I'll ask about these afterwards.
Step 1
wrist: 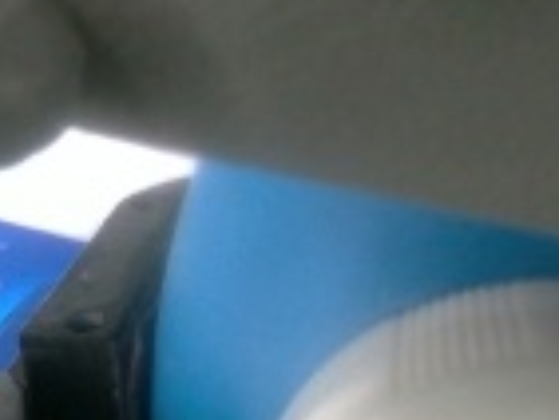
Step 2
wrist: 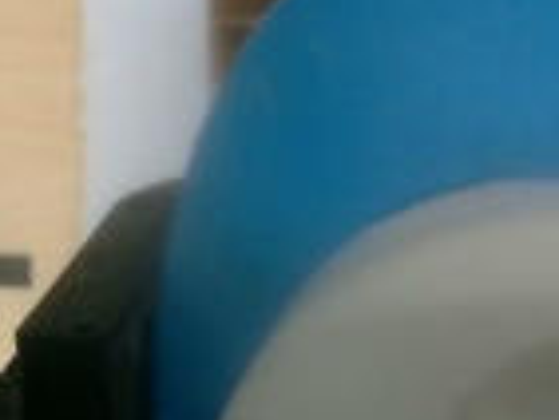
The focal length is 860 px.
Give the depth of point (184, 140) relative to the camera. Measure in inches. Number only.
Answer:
21.1
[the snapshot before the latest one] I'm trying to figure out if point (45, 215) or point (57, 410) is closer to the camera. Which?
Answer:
point (57, 410)
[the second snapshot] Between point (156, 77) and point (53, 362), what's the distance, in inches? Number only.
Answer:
18.2
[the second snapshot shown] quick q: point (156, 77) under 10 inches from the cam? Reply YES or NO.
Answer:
NO.
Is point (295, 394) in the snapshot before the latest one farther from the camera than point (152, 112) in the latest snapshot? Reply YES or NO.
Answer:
NO.
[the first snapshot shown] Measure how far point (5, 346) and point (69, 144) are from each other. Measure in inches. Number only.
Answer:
4.6
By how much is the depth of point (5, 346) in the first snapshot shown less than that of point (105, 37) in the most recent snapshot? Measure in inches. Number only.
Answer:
8.9
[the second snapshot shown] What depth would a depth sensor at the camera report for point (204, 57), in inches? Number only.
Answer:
20.7
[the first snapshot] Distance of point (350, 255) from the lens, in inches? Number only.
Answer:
3.4
